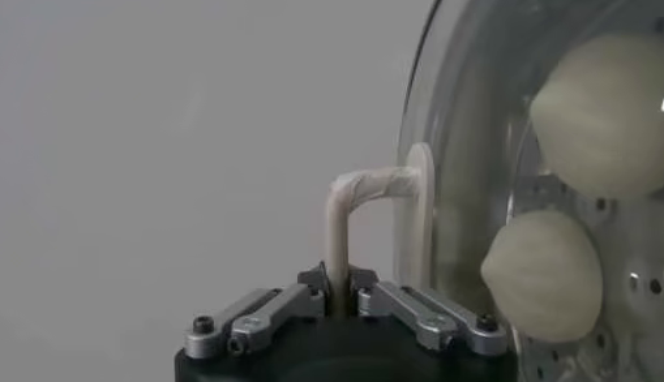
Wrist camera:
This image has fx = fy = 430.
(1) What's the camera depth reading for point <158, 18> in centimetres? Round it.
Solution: It's roughly 46 cm from the lens.
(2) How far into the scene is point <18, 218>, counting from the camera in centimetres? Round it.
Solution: Its depth is about 46 cm.
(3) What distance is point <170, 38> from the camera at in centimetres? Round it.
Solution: 46 cm, roughly.
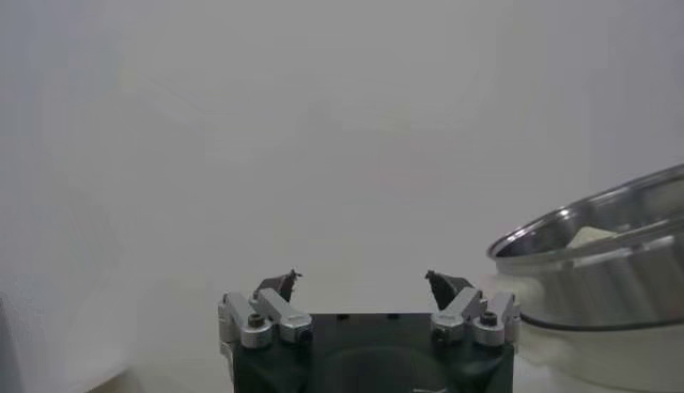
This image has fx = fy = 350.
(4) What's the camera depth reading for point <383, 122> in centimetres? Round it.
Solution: It's roughly 63 cm from the lens.
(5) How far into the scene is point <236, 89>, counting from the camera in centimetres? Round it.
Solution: Its depth is about 61 cm.
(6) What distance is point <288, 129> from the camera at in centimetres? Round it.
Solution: 62 cm, roughly.
